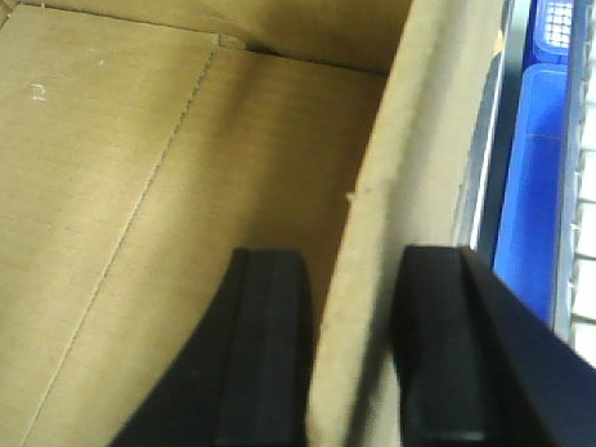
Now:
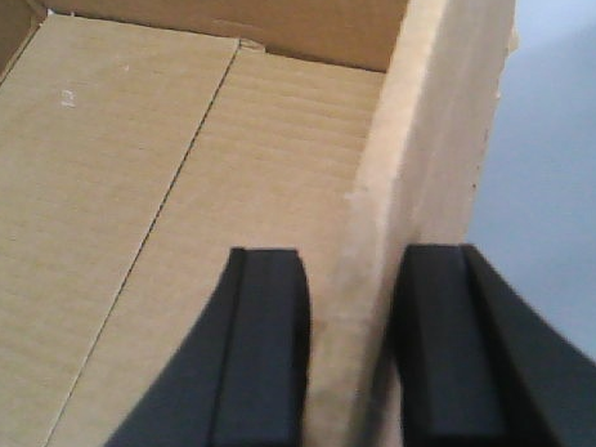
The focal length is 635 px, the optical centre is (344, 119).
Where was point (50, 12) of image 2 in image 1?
[19, 2]
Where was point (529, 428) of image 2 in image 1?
on the gripper
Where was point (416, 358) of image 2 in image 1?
on the gripper
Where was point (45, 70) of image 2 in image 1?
[14, 66]
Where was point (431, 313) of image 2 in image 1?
on the gripper
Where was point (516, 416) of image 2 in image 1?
on the gripper
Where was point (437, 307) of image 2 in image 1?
on the gripper
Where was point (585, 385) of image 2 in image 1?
on the gripper
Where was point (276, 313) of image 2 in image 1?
on the gripper
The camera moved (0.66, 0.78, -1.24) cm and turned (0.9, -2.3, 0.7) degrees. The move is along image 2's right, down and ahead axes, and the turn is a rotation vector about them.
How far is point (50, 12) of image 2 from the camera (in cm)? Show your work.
Match in image 1: (19, 2)
Lens distortion: small
Corrected for the turn = (19, 2) rotated by (-0.9, 2.3, -0.7) degrees = (50, 18)
Shift in y = 18 - 12 = 6 px, too small to triangulate
Depth ≈ 40.7 cm
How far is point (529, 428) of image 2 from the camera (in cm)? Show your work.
Match in image 1: it moves with the camera, so can't triangulate
Depth ≈ 6.7 cm
